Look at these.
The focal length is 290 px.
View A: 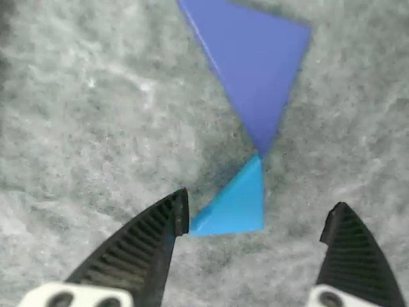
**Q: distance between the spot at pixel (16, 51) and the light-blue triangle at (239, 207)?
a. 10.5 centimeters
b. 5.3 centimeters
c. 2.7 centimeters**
a

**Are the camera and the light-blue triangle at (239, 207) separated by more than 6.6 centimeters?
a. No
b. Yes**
b

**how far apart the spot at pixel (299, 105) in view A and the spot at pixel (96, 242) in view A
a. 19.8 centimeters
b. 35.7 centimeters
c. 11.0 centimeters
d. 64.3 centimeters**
c

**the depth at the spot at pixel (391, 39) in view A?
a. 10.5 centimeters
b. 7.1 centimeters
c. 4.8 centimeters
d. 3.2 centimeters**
a

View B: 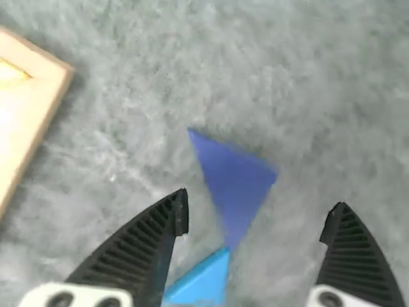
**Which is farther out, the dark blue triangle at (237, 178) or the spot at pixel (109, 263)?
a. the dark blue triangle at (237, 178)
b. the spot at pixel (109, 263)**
a

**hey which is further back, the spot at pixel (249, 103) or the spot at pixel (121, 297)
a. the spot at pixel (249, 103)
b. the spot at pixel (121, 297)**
a

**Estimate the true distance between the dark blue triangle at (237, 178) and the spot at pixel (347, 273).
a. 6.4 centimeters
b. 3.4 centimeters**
a

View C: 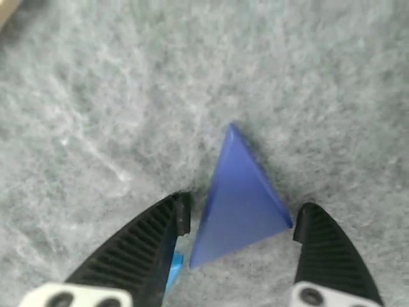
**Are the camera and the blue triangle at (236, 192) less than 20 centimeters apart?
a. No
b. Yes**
b

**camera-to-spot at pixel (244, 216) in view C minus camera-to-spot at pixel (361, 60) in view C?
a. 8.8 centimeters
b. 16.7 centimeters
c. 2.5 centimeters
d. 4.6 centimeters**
c

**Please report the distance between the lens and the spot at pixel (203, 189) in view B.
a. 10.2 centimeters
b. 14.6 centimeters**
b

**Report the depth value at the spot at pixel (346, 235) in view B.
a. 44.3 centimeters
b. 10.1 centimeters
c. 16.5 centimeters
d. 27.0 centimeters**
b

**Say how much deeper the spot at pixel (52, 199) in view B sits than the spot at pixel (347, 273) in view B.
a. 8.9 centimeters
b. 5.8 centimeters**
b

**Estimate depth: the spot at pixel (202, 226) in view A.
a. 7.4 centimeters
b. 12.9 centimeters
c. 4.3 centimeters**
b

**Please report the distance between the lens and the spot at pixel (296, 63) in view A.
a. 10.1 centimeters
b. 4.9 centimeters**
a

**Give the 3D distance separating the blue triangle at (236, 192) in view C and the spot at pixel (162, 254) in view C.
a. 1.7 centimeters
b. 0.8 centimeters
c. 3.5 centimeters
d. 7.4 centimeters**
c

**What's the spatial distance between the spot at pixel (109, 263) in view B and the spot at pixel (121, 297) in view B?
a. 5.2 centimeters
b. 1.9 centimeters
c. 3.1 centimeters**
b

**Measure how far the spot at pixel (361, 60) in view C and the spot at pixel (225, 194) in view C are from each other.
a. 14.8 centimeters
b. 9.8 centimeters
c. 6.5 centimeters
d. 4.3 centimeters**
c

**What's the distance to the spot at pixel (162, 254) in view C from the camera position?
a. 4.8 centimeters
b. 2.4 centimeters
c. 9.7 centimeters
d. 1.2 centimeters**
c

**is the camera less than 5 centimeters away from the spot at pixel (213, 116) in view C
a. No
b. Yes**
a

